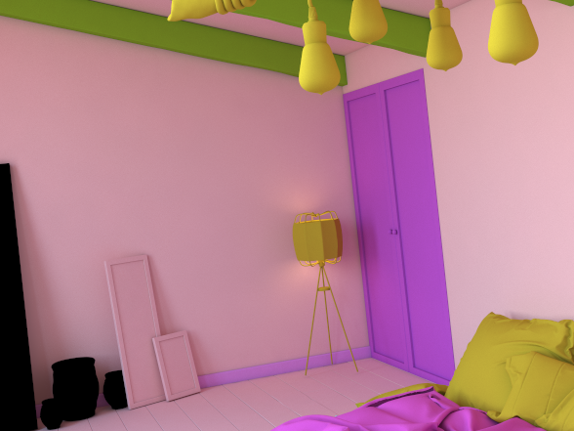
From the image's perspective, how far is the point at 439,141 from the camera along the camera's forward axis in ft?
22.0

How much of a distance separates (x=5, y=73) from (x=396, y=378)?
428 cm

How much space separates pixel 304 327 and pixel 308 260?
81cm

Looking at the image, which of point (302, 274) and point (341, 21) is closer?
point (341, 21)

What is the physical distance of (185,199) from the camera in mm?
7925

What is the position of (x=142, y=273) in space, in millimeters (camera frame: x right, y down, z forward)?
(-1292, 511, 7735)

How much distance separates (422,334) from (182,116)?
2.89 meters

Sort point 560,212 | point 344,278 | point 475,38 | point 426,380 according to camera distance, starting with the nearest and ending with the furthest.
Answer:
point 560,212 < point 475,38 < point 426,380 < point 344,278

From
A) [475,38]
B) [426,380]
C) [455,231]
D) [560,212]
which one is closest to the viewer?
[560,212]

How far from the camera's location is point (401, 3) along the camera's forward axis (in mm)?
6333

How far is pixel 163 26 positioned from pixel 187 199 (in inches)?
62.1

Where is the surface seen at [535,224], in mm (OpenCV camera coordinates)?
(1615, 56, 5648)

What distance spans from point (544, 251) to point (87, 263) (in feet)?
13.1

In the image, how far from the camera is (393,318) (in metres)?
7.95

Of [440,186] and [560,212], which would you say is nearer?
[560,212]

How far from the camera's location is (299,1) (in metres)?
6.28

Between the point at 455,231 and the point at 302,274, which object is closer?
the point at 455,231

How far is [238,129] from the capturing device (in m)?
8.07

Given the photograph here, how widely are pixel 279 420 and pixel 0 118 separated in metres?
3.47

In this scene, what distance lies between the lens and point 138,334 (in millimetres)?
7617

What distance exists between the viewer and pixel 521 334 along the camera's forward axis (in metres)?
5.29

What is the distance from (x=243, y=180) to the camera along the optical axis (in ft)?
26.5

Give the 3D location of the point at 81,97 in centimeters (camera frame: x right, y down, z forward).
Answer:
(-182, -105, 762)
